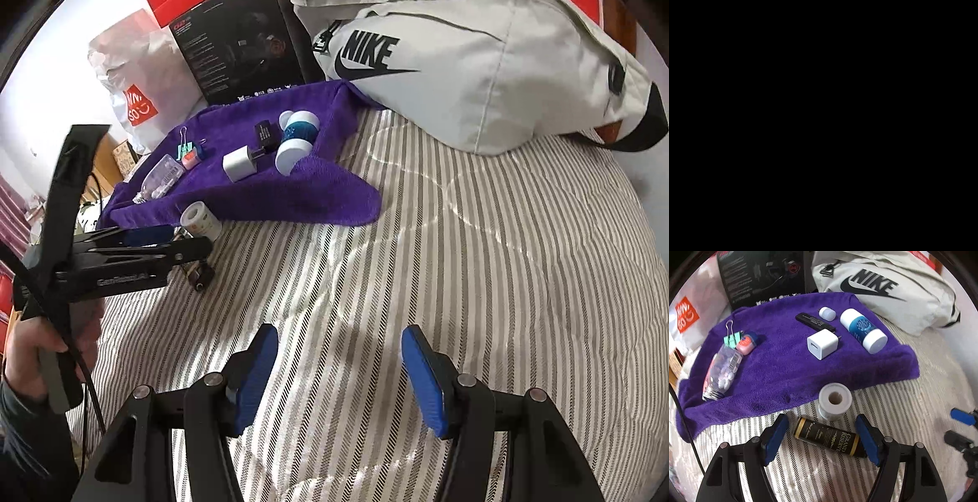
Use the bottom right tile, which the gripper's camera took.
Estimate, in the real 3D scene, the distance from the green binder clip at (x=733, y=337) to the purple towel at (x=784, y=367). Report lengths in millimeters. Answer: 125 mm
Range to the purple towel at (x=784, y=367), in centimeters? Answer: 14.5 cm
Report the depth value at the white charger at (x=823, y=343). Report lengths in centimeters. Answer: 13.1 cm
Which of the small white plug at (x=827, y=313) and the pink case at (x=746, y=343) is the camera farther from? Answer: the small white plug
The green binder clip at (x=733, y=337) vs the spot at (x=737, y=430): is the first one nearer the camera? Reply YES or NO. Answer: NO
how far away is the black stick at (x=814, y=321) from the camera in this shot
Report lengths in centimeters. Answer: 17.3 cm
